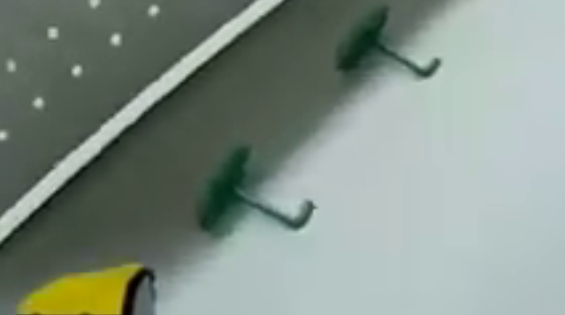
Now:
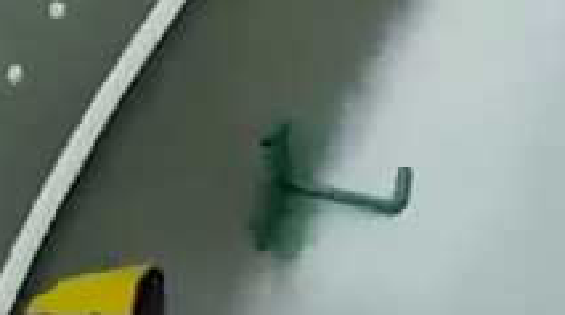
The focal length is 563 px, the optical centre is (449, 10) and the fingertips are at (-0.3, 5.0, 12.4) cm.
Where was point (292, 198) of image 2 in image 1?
[231, 201]
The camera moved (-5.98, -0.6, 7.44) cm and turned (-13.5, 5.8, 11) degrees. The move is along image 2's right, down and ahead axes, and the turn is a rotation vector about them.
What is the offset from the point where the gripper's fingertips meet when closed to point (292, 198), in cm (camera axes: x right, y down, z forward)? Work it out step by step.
Match in image 1: (231, 201)
Lens distortion: too large to triangulate
Depth by eye ~ 16.6 cm
Right of the camera ~ -4.9 cm
Down from the camera ~ 6.0 cm
Offset = (right, down, depth) - fingertips = (-4.9, 6.0, 16.6) - (-0.3, 5.0, 12.4) = (-4.6, 1.0, 4.2) cm
Is that point where the fingertips would close? no
